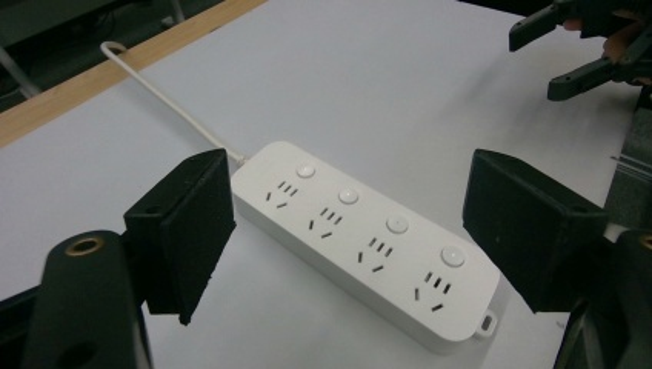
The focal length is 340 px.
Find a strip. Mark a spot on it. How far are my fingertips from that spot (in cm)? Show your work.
Where the fingertips would meet: at (340, 170), depth ~ 10.8 cm
Strip: at (362, 237), depth ~ 23.3 cm
Forward = object depth - fingertip depth = 23.3 - 10.8 = 12.5 cm
Right of the fingertips ~ 2.0 cm
Down from the fingertips ~ 4.1 cm
Distance = sqrt(forward**2 + right**2 + down**2) = sqrt(12.5**2 + 2.0**2 + 4.1**2) = 13.3 cm
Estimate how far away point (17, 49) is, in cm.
132.6
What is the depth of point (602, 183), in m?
0.289
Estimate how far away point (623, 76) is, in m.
0.245
